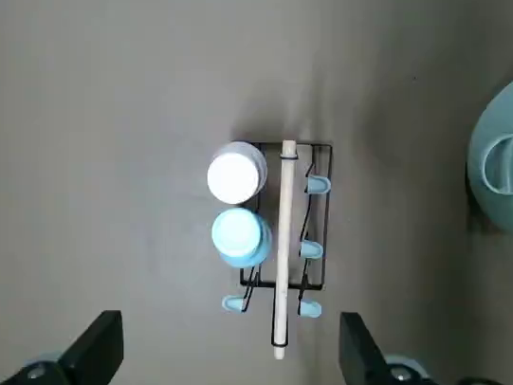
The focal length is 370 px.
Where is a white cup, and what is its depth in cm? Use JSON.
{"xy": [237, 173], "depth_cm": 40.4}
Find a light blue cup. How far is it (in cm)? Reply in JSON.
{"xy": [242, 235], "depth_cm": 42.1}
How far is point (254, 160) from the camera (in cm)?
41.5
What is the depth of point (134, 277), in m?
0.612
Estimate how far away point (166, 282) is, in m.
0.609
